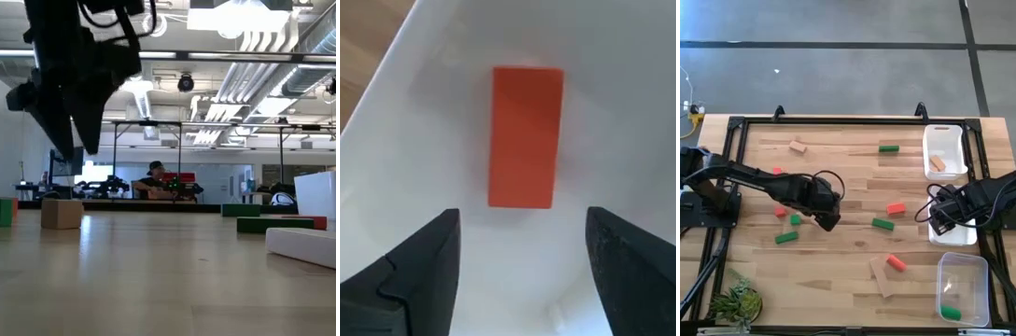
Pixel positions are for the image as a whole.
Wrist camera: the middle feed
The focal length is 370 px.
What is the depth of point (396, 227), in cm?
18.6
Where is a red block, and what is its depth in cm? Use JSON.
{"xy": [525, 138], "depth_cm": 15.7}
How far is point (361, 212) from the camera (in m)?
0.183
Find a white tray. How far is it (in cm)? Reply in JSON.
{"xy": [667, 103], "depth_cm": 16.9}
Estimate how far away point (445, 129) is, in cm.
17.2
